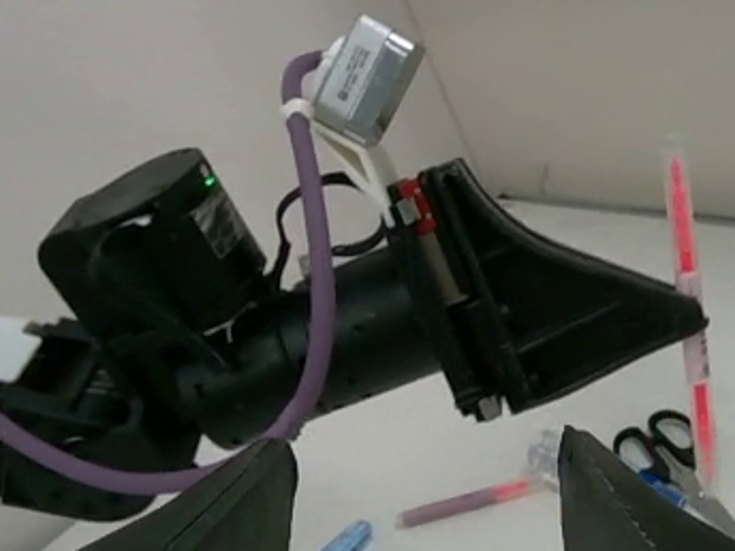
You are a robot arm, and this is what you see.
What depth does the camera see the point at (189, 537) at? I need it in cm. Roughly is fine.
10

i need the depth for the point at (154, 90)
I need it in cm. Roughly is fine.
86

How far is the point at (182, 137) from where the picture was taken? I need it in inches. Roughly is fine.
35

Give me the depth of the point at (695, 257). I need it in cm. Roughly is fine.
33

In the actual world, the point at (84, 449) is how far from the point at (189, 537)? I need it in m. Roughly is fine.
0.26

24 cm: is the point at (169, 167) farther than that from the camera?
Yes.

